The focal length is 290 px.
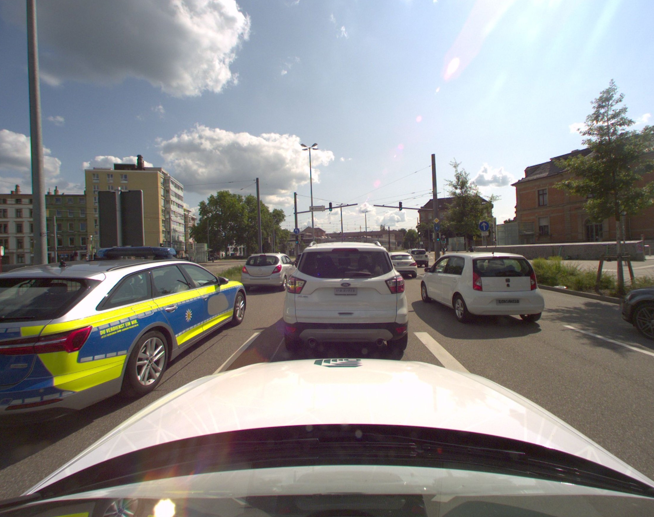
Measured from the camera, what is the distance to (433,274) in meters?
7.55

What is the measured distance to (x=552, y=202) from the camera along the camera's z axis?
39.9m

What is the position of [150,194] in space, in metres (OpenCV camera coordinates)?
(-43.40, -15.71, 71.25)

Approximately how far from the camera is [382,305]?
3.71 meters

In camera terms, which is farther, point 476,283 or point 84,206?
point 84,206

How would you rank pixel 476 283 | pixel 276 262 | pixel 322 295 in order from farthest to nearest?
1. pixel 276 262
2. pixel 476 283
3. pixel 322 295

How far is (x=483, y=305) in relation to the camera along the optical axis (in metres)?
5.53

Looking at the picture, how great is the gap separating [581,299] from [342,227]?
6885 centimetres

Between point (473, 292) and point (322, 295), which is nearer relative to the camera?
point (322, 295)

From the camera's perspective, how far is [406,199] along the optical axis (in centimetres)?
2798

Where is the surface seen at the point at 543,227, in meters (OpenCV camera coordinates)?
(35.16, -5.01, 45.46)

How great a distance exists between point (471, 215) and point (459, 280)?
15.5 m

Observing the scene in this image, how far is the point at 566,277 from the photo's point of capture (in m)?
9.92

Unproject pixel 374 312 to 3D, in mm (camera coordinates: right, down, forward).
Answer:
(609, 672, 3653)

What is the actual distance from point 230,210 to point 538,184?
219 feet

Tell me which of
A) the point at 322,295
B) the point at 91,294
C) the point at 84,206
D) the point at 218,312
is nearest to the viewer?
the point at 91,294

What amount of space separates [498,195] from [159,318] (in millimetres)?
20674

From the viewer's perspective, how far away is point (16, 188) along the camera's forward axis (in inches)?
2794

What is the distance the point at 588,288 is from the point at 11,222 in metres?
98.4

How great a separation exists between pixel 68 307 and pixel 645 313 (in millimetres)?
7971

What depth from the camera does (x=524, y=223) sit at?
35600mm

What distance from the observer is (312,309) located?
12.5 ft

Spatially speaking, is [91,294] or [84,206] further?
[84,206]
